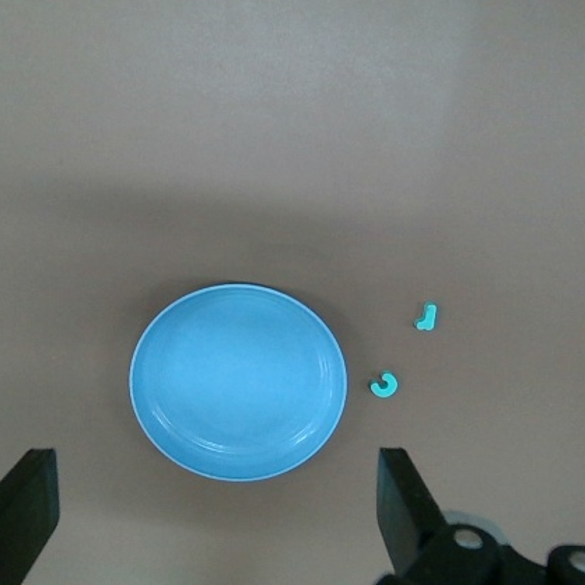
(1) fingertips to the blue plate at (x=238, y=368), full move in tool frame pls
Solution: 0.004 m to the left, 0.075 m down and 0.341 m forward
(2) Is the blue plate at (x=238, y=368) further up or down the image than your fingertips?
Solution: up
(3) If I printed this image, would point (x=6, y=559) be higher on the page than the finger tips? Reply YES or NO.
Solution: NO
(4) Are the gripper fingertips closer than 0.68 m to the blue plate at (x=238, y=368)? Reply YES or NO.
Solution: YES
